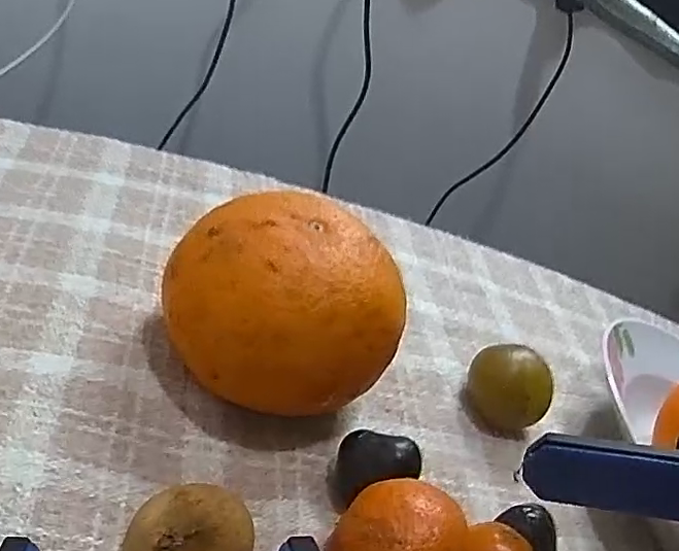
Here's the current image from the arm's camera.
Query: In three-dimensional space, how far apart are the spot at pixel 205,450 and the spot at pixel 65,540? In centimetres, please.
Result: About 5.0 centimeters
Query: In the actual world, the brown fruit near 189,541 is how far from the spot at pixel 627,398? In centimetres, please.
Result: About 22.2 centimeters
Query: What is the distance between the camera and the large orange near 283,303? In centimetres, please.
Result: About 16.1 centimeters
